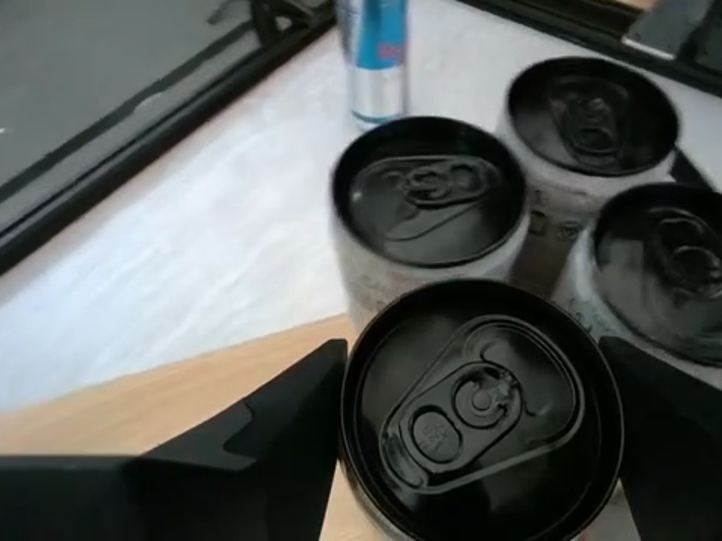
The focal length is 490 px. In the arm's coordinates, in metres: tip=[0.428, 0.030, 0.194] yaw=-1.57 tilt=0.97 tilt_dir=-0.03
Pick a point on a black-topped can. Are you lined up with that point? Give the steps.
Black-topped can: at (476, 404)
Going straight down, the gripper lands at: (461, 360)
Error right in the image ≈ 0.000 m
Error up in the image ≈ -0.015 m
Image right, in the arm's axes = (cos(yaw), sin(yaw)) = (cos(-1.57), sin(-1.57)) = (0.001, -1.000)
Image up, in the arm's axes = (-sin(yaw), cos(yaw)) = (1.000, 0.001)
Move = error right · image right + error up · image up = 0.000 · (0.001, -1.000) + (-0.015) · (1.000, 0.001) = (-0.015, 0.000) m
Goal = tip + move = (0.428, 0.030) + (-0.015, 0.000) = (0.413, 0.030) m
Length of the move = √((-0.015)² + 0.000²) = 0.015 m
Lined up (within 0.02 m)? 0.015 < 0.02, so yes
